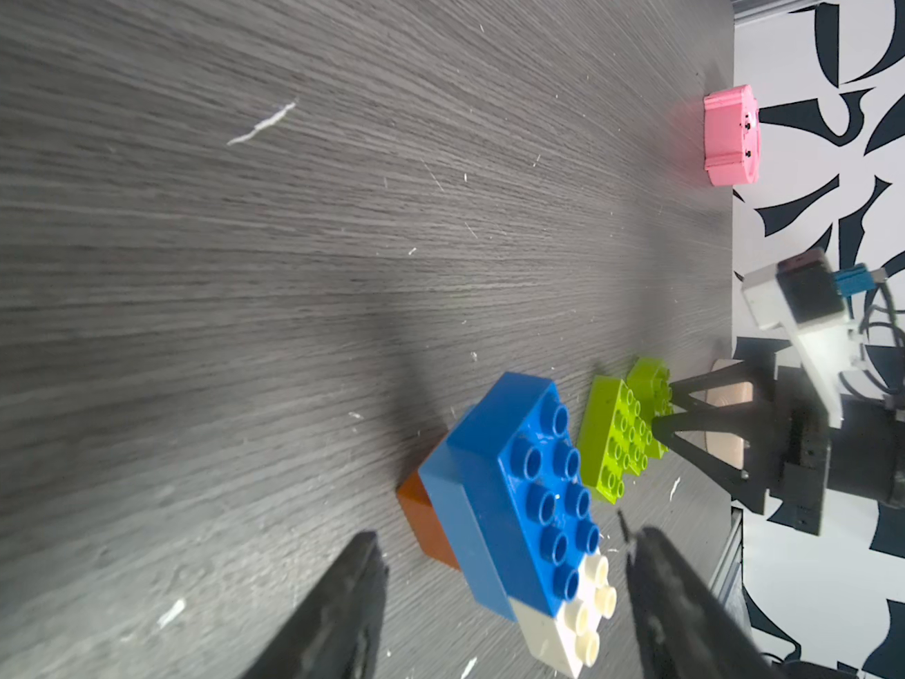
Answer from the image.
camera fixed. does the lime-green brick @ column 613, row 433 move left or right to get centred horizontally? Answer: Left.
Would the fingers be to the right of the orange brick @ column 415, row 505 in this picture? Answer: Yes.
Is the direct distance between the blue brick @ column 512, row 450 and the gripper's fingertips over 1.5 centimetres? Answer: Yes.
Along the camera's depth axis, is the lime-green brick @ column 613, row 433 closer or farther than the orange brick @ column 415, row 505? Answer: Farther.
